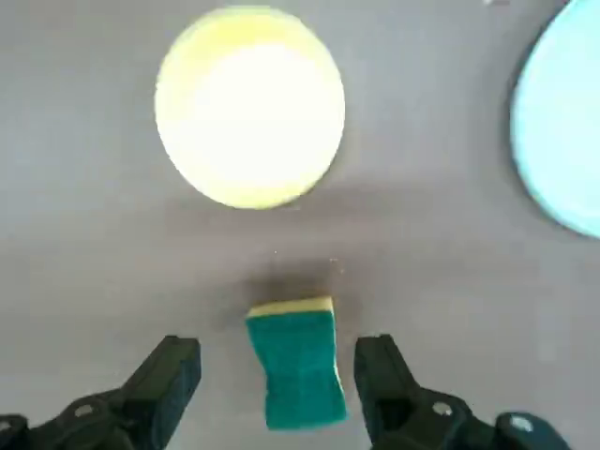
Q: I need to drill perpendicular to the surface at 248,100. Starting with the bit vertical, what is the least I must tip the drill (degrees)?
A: 8
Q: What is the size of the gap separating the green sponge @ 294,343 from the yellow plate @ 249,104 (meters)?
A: 0.075
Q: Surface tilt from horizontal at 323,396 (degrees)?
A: 5
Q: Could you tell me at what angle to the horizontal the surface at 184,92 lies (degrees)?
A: 27
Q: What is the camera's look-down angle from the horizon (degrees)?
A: 77
